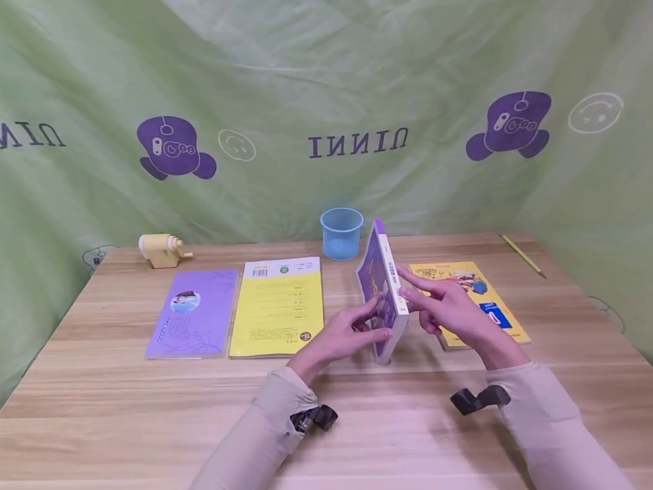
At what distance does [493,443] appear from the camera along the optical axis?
44.2 cm

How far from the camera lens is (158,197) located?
25.28 inches

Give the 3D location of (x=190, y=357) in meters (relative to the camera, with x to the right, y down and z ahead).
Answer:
(-0.232, 0.213, 0.521)

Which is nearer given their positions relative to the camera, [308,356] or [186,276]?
[308,356]

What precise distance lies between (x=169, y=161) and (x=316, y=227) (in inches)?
13.36

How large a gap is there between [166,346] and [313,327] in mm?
256

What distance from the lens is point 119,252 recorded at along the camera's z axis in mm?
715

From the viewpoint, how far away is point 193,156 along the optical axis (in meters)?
0.570

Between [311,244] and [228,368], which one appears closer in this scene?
[228,368]

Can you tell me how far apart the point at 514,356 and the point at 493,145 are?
1.438 feet

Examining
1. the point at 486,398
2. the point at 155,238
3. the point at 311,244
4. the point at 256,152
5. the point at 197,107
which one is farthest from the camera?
the point at 311,244

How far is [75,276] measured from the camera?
67.1 centimetres

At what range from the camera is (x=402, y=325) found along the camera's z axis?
17.25 inches

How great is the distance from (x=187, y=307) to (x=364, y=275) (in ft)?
1.156

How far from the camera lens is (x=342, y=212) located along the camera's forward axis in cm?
69.3

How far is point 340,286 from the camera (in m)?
0.651

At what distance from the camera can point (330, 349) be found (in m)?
0.423

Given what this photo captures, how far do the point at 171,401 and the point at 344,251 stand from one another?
0.449 metres

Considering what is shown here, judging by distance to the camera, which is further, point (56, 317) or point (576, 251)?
point (576, 251)

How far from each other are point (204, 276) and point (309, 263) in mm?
228

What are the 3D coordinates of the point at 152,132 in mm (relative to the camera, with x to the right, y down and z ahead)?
(-300, -213, 520)

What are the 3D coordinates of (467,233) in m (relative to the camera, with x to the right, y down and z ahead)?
(0.332, -0.029, 0.782)

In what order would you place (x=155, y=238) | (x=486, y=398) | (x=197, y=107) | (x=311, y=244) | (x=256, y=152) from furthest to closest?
1. (x=311, y=244)
2. (x=155, y=238)
3. (x=256, y=152)
4. (x=197, y=107)
5. (x=486, y=398)
